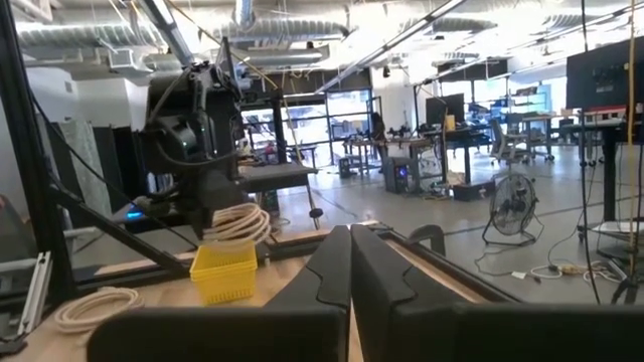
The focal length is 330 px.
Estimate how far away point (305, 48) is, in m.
5.277
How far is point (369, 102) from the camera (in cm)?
547.7
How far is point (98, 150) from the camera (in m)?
4.659
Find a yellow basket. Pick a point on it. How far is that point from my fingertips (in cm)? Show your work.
Where the fingertips would meet: pixel (350, 239), depth ≈ 10.9 cm
Yellow basket: pixel (222, 270), depth ≈ 56.8 cm
Forward = object depth - fingertip depth = 56.8 - 10.9 = 45.9 cm
Right of the fingertips ≈ -17.8 cm
Down from the fingertips ≈ 13.4 cm
Straight-line distance = sqrt(forward^2 + right^2 + down^2) = sqrt(45.9^2 + (-17.8)^2 + 13.4^2) = 51.0 cm
